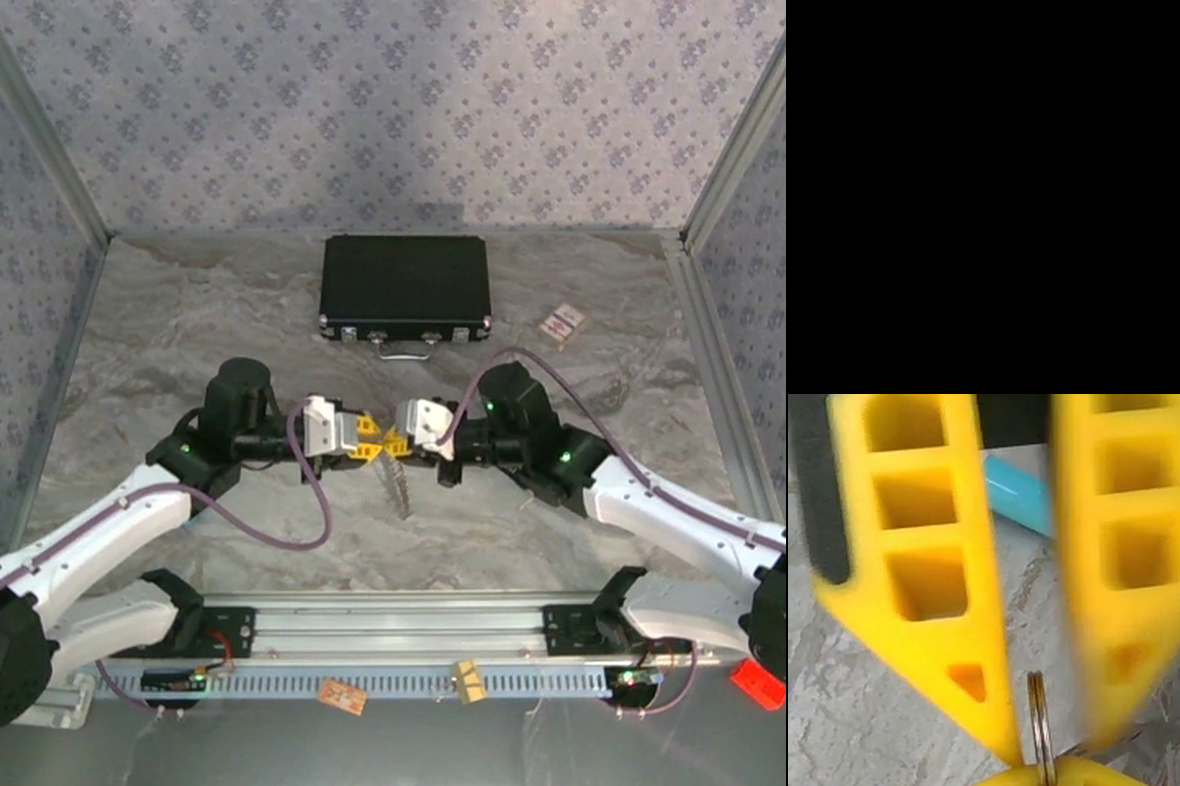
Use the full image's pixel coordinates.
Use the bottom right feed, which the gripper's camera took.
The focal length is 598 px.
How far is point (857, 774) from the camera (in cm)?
28.6
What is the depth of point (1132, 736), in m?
0.34
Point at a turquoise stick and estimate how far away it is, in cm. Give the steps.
Location: (1018, 498)
Endpoints: (1008, 518), (1030, 474)
Size in the image = √((1030 − 1008)² + (518 − 474)²) = 49 px
Real size ≈ 3.3 cm
Depth = focal length × real size / size in the image = 598 × 3.3 / 49 = 40.3 cm
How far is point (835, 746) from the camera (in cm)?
29.3
